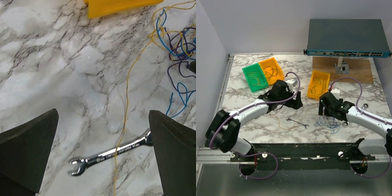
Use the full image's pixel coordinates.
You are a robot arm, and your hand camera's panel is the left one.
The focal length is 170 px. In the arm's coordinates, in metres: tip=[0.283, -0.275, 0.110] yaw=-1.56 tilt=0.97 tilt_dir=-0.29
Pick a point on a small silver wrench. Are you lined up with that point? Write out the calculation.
Small silver wrench: at (110, 153)
Going straight down, the gripper lands at: (81, 109)
Gap right in the image ≈ 0.044 m
Gap up in the image ≈ -0.066 m
Image right, in the arm's axes = (cos(yaw), sin(yaw)) = (cos(-1.56), sin(-1.56)) = (0.011, -1.000)
Image up, in the arm's axes = (-sin(yaw), cos(yaw)) = (1.000, 0.011)
Move = gap right * image right + gap up * image up = 0.044 * (0.011, -1.000) + (-0.066) * (1.000, 0.011) = (-0.066, -0.045) m
Goal = tip + move = (0.283, -0.275) + (-0.066, -0.045) = (0.217, -0.320) m
Distance to move = sqrt((-0.066)^2 + (-0.045)^2) = 0.080 m
Lined up (within 0.02 m)? 0.080 >= 0.02, so no
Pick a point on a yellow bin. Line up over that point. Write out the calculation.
Yellow bin: at (123, 0)
Going straight down, the gripper lands at: (81, 109)
Gap right in the image ≈ 0.044 m
Gap up in the image ≈ 0.139 m
Image right, in the arm's axes = (cos(yaw), sin(yaw)) = (cos(-1.56), sin(-1.56)) = (0.011, -1.000)
Image up, in the arm's axes = (-sin(yaw), cos(yaw)) = (1.000, 0.011)
Move = gap right * image right + gap up * image up = 0.044 * (0.011, -1.000) + 0.139 * (1.000, 0.011) = (0.139, -0.042) m
Goal = tip + move = (0.283, -0.275) + (0.139, -0.042) = (0.422, -0.317) m
Distance to move = sqrt(0.139^2 + (-0.042)^2) = 0.145 m
Already lined up (within 0.02 m)? 0.145 >= 0.02, so no
